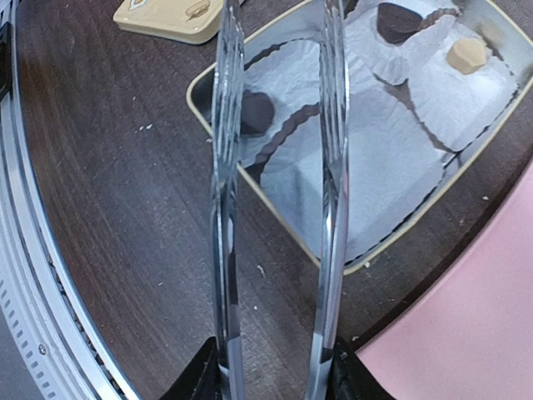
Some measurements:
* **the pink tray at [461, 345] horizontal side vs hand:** right
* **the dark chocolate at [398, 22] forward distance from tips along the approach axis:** 0.116 metres
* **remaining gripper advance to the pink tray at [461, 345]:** 0.021 metres
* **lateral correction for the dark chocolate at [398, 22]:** right 0.080 metres
